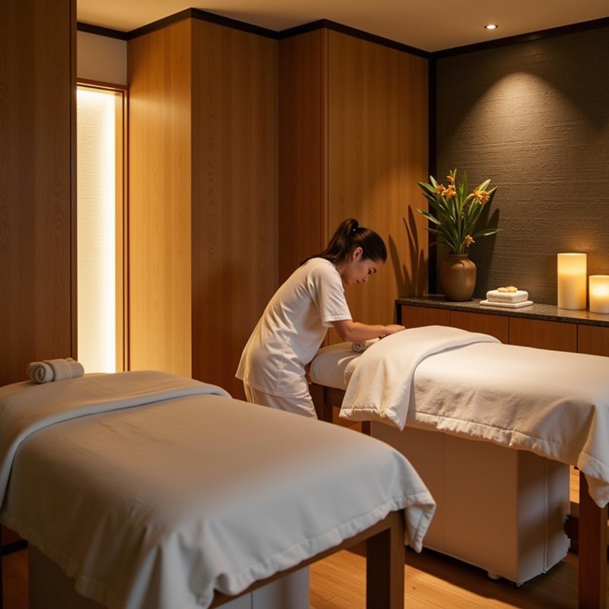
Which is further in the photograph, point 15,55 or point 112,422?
point 15,55

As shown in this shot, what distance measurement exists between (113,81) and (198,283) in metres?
1.31

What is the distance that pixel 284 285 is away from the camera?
10.8 ft

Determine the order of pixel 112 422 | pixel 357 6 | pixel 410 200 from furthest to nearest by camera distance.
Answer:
pixel 410 200
pixel 357 6
pixel 112 422

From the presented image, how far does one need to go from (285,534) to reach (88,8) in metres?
3.32

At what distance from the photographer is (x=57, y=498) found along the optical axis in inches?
67.2

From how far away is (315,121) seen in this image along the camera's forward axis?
14.2ft

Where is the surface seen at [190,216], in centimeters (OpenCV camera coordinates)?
(-61, -47, 414)

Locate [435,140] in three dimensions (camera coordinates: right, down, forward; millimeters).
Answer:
(851, -1073, 5078)

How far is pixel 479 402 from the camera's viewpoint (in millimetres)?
2518

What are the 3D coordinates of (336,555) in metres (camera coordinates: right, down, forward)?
(0.12, 0.95, 2.95)

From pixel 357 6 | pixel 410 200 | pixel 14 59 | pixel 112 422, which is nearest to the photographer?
pixel 112 422

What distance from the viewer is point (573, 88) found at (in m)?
4.40

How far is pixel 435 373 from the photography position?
2.66 meters

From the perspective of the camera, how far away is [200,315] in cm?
421

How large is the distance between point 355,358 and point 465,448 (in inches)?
21.2

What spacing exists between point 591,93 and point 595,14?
412 mm

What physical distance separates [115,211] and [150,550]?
3.44 m

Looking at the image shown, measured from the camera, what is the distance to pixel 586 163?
4383 millimetres

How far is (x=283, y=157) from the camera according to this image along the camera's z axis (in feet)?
14.9

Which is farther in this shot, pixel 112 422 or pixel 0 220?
pixel 0 220

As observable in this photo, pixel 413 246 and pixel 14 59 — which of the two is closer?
pixel 14 59

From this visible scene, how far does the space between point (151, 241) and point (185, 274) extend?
37 centimetres
